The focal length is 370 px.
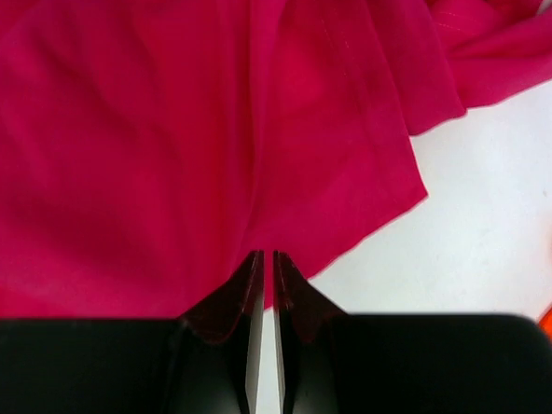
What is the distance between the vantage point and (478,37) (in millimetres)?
202

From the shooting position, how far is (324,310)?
82 millimetres

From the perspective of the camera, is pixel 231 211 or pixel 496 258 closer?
pixel 231 211

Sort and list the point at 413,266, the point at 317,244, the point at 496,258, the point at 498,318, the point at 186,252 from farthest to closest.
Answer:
the point at 496,258, the point at 413,266, the point at 317,244, the point at 186,252, the point at 498,318

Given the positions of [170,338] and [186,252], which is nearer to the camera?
[170,338]

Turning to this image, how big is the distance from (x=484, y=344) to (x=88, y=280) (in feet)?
0.631

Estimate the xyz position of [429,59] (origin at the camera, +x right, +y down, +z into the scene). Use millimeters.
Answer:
(74, -71, 177)

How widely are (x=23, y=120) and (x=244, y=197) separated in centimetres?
10.2

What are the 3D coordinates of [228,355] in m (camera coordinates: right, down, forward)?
(-0.009, 0.027, 0.067)

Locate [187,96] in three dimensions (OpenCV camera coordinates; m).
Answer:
(-0.040, -0.050, 0.165)

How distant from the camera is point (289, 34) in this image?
0.174 metres

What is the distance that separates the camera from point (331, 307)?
0.284ft

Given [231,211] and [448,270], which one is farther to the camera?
[448,270]

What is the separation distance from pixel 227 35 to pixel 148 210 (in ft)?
0.300

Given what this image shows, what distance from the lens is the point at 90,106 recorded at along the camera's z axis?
15.7cm

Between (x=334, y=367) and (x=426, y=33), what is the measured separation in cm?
17.4

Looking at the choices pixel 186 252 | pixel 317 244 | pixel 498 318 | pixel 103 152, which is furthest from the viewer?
pixel 317 244

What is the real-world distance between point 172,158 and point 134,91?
0.111 ft

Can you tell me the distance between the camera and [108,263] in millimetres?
187

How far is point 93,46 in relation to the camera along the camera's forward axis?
0.148m

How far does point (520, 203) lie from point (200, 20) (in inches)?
11.15

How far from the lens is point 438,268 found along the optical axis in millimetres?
304

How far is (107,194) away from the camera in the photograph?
0.176 m
